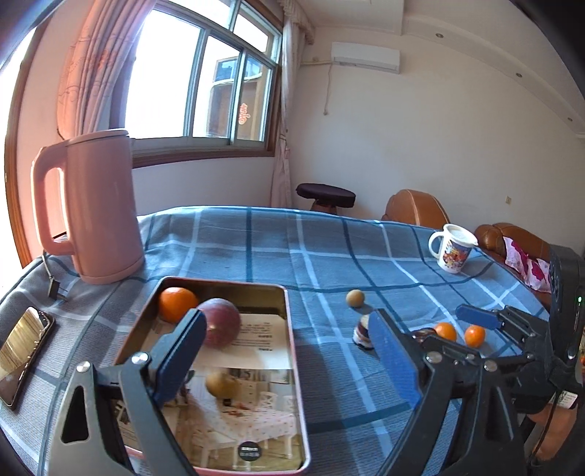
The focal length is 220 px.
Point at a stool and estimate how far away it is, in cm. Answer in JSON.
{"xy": [325, 192], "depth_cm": 207.4}
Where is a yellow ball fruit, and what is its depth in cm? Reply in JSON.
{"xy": [355, 297], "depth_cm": 30.3}
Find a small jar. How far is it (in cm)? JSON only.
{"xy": [360, 331], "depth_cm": 23.5}
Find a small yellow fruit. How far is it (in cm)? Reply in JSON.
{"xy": [221, 383], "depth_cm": 15.5}
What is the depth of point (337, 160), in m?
2.384
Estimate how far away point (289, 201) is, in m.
2.591
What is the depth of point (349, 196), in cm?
205.6
